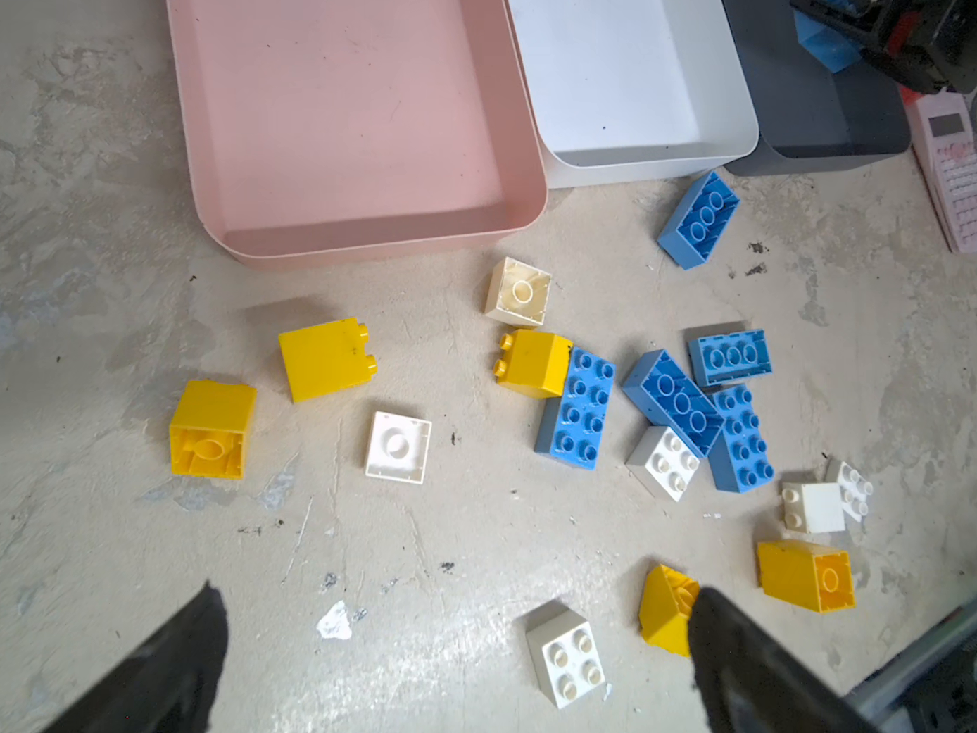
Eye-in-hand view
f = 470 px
Query: Tapping the studs-up blue brick @ (575, 412) on its left side as the camera sees it: will that move the studs-up blue brick @ (575, 412) away from the yellow brick @ (209, 427)?
Result: Yes
Query: With one ping from a sonar on the camera, would it pick up the echo off the yellow brick @ (209, 427) before the one off the long blue lego @ (706, 207)?
Result: Yes
Query: If the gripper were directly over the studs-up blue brick @ (575, 412) but should be over the yellow brick @ (209, 427), which way should it shift to correct the error, left or right?
Result: Left
Query: Assuming x increases rightward, does the long blue lego @ (706, 207) have a smaller x-coordinate than the image's centre pixel?
Result: No
Query: Which would a tape measure from the camera show a smaller reading for, the yellow brick @ (209, 427) or the long blue lego @ (706, 207)?
Result: The yellow brick
